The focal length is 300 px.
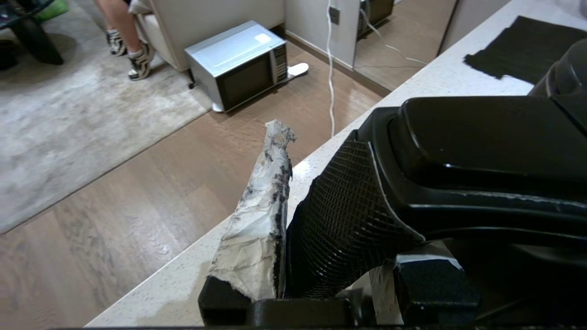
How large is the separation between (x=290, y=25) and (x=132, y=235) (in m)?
1.72

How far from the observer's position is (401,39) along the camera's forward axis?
2.16 meters

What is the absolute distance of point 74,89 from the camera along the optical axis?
81.98 inches

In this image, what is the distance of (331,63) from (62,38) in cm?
230.4

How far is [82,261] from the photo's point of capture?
1343 millimetres

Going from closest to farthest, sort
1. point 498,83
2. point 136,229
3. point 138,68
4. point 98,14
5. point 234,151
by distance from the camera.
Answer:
point 498,83 → point 136,229 → point 234,151 → point 138,68 → point 98,14

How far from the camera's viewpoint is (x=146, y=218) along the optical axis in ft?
4.77

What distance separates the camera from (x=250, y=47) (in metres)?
1.73

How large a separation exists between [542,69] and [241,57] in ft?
4.63

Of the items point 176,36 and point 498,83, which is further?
point 176,36

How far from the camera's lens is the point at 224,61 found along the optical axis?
5.488 feet

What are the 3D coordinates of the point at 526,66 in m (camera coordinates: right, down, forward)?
(0.510, -0.230, 0.645)

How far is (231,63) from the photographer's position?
1658mm

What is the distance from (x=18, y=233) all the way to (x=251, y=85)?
141.0 cm

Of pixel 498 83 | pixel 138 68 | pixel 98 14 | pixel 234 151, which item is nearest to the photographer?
pixel 498 83

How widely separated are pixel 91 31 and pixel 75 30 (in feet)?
0.50

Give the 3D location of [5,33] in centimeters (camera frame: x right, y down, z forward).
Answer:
(-225.5, -107.6, 229.9)

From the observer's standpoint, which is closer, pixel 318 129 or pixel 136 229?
pixel 136 229

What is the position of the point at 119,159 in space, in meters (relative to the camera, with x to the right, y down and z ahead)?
(-0.991, -0.065, 1.677)

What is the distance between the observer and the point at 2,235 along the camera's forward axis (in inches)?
56.58

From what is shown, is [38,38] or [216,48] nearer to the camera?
[216,48]

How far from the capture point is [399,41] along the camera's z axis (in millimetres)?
2141

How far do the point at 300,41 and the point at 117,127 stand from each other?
1369 millimetres
